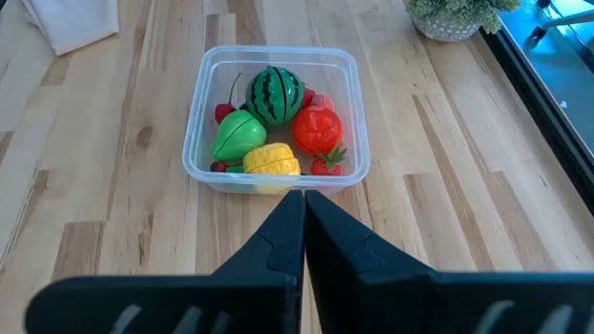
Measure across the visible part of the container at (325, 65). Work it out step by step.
Physical span: about 17.5 cm
Opposite edges: (189, 118), (365, 122)
Apparent span = sqrt((365 - 189)^2 + (122 - 118)^2) = 176 px
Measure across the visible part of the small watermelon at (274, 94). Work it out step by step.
Physical span: about 6.0 cm
Opposite edges: (256, 76), (294, 114)
Apparent span = sqrt((294 - 256)^2 + (114 - 76)^2) = 54 px
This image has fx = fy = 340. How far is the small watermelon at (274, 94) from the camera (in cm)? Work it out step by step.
Distance from the camera = focal length * physical span / apparent span = 340 * 6.0 / 54 = 37.8 cm
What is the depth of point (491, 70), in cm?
46.0
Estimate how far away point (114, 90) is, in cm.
43.5
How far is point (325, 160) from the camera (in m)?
0.360
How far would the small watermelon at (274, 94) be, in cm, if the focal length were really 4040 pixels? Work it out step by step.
Distance from the camera = focal length * physical span / apparent span = 4040 * 6.0 / 54 = 448.9 cm
